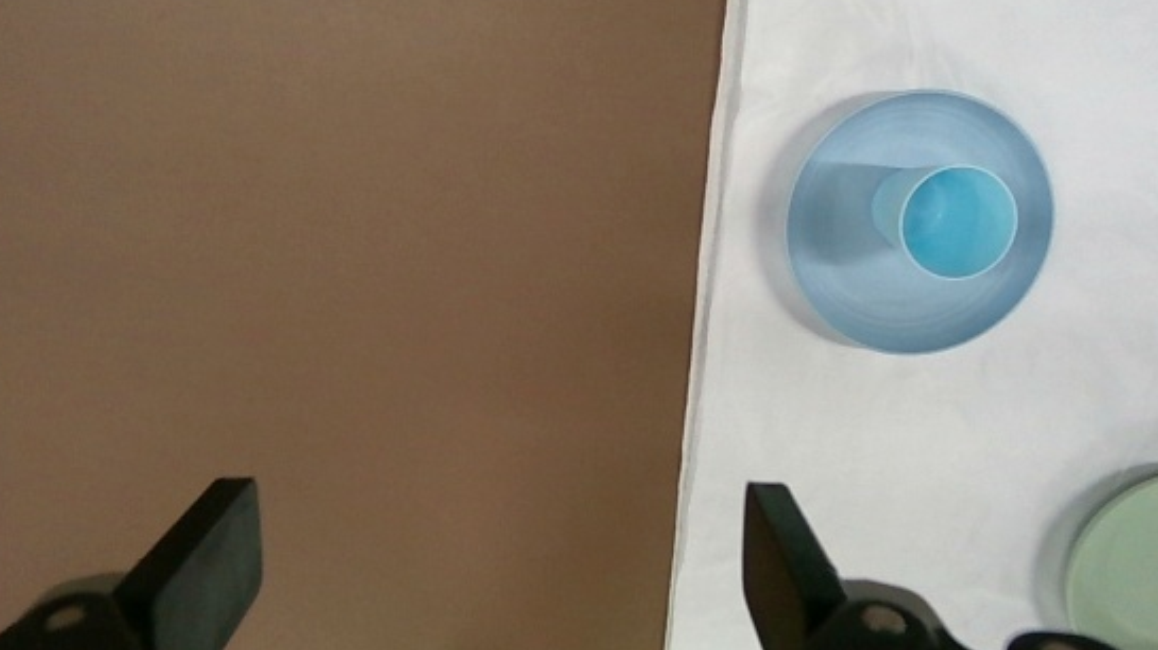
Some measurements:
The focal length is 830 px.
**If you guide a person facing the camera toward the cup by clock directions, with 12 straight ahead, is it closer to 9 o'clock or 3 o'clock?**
9 o'clock

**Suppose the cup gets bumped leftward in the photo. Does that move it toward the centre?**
yes

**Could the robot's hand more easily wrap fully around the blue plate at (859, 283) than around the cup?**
no

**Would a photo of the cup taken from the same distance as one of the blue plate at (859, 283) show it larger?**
no

